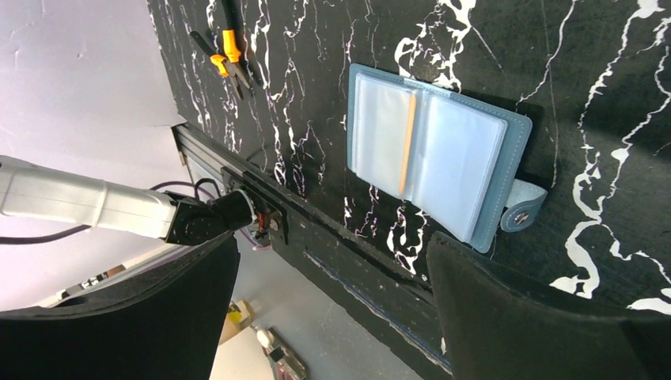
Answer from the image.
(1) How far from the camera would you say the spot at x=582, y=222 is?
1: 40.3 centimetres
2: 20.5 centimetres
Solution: 2: 20.5 centimetres
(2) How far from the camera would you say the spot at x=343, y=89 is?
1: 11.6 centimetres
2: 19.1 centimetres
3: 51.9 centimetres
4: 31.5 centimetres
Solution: 4: 31.5 centimetres
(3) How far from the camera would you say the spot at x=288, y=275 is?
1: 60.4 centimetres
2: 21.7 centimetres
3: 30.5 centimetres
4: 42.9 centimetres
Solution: 1: 60.4 centimetres
